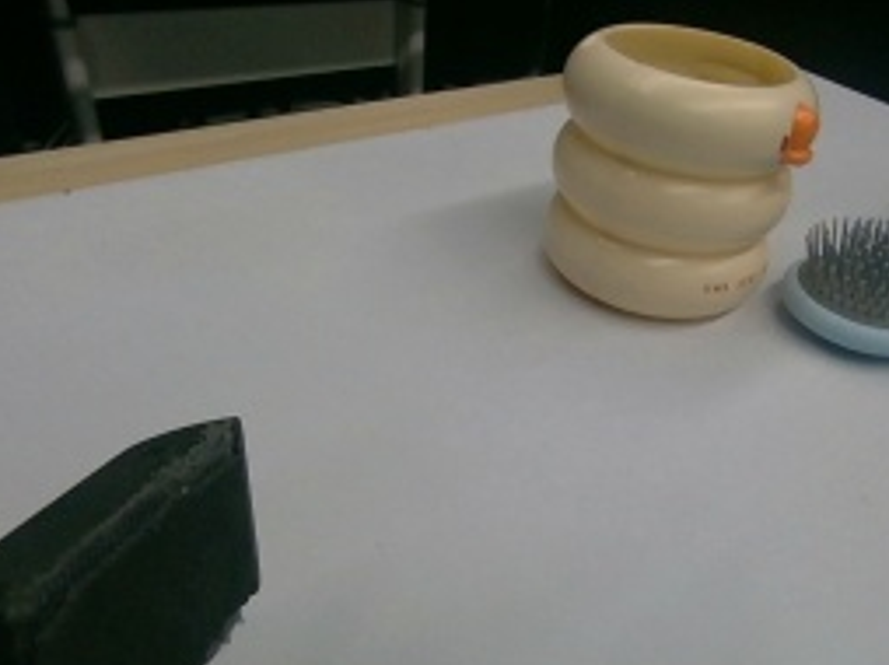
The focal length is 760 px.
Before I pick it up, is the cream holder at 694,106 wider than 20cm? Return a boolean. false
Estimate how far from the lens the cream holder at 694,106 is. Round it. Tell me briefly. 27cm.
